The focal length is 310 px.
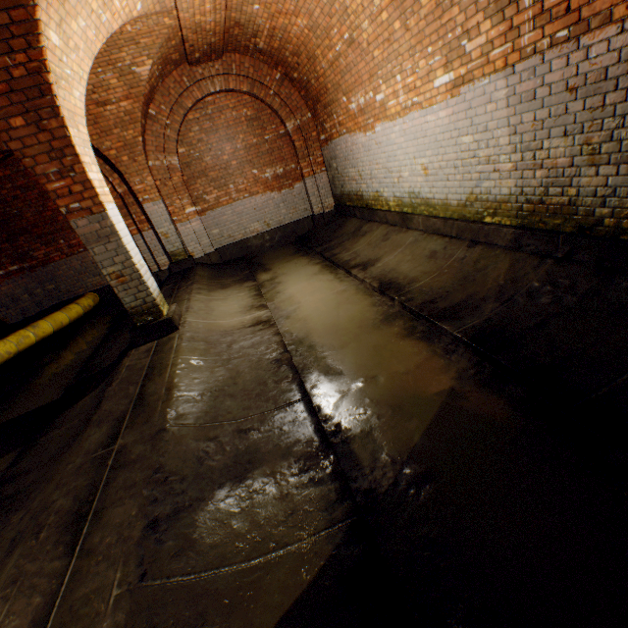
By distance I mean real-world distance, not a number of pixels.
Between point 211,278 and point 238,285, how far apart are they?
40.5 inches

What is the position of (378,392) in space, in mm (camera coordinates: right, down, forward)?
(621, 764, 3035)

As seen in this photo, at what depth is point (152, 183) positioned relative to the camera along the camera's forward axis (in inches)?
307

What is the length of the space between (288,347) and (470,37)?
4112 mm

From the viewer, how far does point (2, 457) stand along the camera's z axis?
12.8 feet

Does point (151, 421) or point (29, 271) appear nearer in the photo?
point (151, 421)

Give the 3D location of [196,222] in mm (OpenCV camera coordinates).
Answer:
(-3273, -2561, 8766)

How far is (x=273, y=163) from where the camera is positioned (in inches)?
356

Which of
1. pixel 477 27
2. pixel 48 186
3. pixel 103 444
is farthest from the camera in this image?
pixel 48 186

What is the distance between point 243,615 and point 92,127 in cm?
874

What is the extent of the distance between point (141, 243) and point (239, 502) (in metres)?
8.31

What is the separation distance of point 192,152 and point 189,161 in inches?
9.4

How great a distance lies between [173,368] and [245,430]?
1.37 meters

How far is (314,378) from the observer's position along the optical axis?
3523 mm

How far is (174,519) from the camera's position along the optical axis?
79.0 inches

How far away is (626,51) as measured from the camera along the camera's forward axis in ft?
7.68

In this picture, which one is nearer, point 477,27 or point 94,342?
point 477,27

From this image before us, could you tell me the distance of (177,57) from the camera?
6777mm

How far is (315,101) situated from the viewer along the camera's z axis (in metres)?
7.73

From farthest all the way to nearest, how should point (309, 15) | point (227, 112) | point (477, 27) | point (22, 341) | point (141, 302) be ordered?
point (227, 112) > point (22, 341) > point (309, 15) > point (141, 302) > point (477, 27)

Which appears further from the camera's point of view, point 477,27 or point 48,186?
point 48,186

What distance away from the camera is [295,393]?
3.17 m

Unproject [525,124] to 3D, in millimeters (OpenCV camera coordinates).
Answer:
(2194, -1970, 3258)
